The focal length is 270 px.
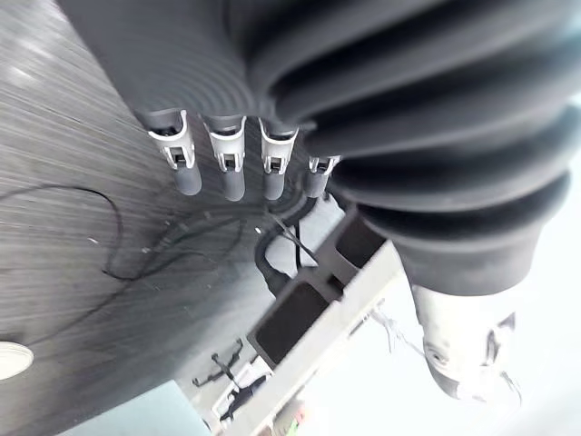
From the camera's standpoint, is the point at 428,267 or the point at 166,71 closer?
the point at 166,71

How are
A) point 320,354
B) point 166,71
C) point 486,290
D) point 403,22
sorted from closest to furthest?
point 403,22 → point 166,71 → point 486,290 → point 320,354

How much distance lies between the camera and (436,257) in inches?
5.14

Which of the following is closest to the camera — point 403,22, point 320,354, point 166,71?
point 403,22

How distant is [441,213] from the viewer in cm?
9.3

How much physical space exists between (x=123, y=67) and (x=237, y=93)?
0.03 meters

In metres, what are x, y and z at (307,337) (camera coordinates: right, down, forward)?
(0.018, 0.235, 0.584)

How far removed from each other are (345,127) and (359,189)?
0.81 inches

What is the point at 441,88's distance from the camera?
5.8 centimetres

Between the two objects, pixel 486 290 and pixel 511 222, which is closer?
pixel 511 222

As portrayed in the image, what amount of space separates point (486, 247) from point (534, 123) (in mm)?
57

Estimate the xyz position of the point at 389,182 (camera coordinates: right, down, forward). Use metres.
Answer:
(0.025, -0.012, 0.077)

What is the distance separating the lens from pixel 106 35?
6.7 cm

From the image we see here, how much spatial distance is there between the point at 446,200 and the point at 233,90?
6.5 centimetres

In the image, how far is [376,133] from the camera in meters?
0.07

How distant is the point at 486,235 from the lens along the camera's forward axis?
0.283 feet

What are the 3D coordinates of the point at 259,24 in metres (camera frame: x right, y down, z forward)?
(-0.008, -0.042, 0.059)

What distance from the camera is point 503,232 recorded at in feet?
0.28

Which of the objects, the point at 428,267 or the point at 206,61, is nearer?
the point at 206,61

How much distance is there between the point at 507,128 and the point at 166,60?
85 millimetres

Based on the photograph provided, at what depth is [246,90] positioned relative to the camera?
0.249ft

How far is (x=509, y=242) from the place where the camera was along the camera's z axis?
0.319 ft

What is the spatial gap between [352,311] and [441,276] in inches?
16.83
